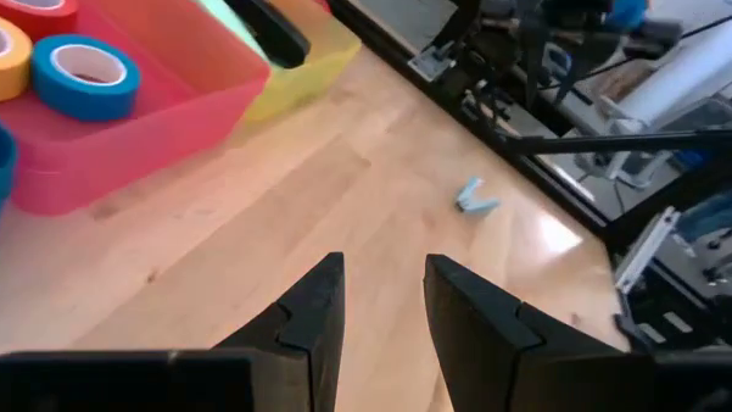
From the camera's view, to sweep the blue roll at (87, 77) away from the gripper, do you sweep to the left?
yes
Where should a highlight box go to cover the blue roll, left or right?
left
